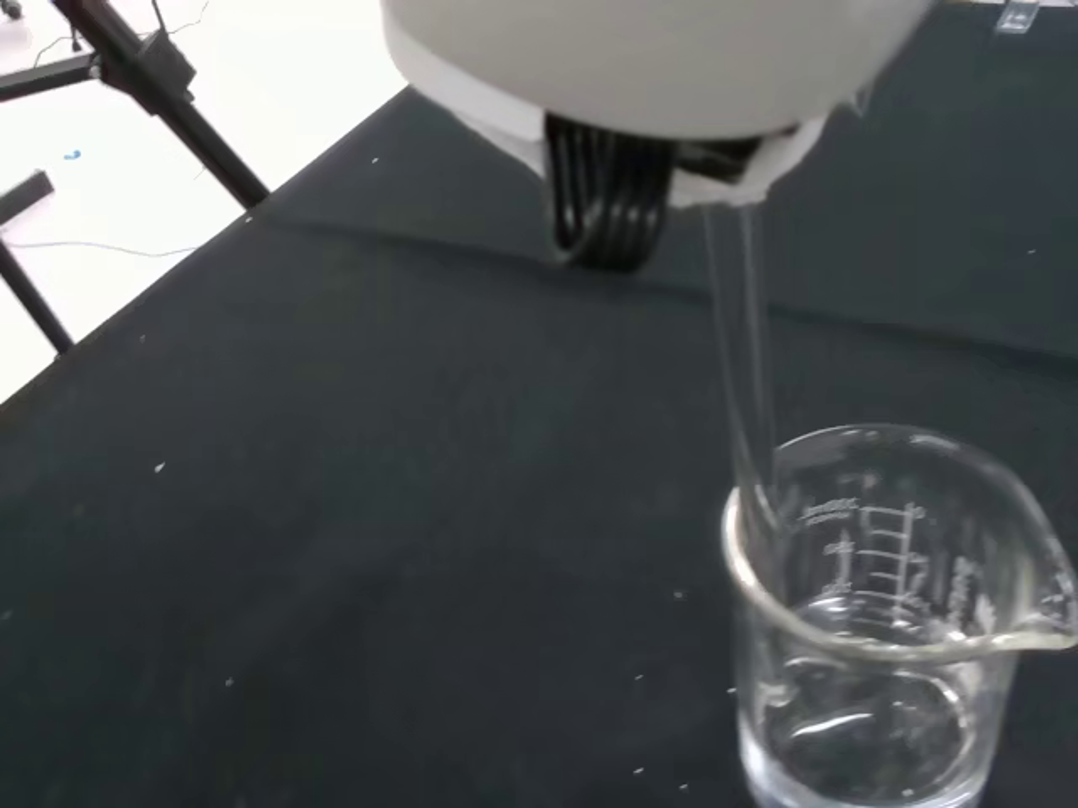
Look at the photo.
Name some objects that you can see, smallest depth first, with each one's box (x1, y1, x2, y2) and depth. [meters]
- clear glass beaker: [723, 426, 1078, 808], 0.271 m
- black metal stand: [0, 0, 270, 354], 0.555 m

